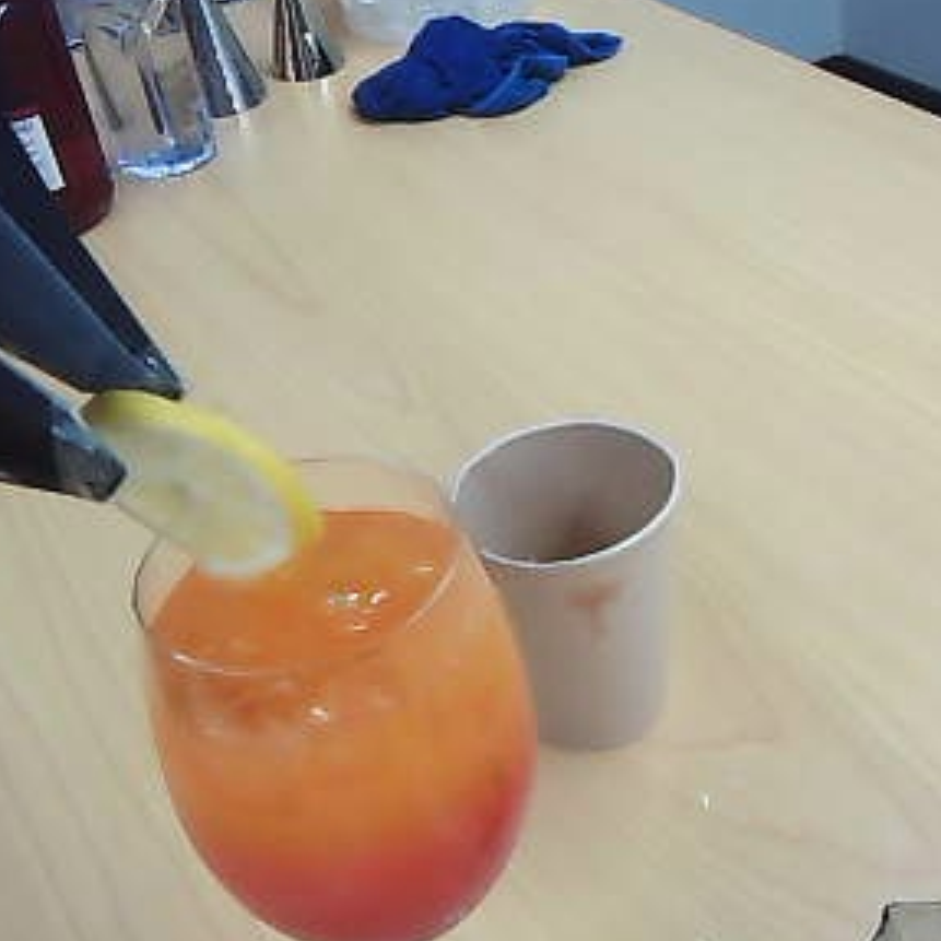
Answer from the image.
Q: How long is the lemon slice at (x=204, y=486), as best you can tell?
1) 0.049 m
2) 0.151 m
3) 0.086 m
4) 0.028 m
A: 1
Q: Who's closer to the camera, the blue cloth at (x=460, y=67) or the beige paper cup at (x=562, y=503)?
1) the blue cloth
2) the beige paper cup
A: 2
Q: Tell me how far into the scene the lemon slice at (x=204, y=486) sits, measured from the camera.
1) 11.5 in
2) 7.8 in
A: 1
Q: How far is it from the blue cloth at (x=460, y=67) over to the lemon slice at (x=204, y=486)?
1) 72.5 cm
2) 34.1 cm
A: 1
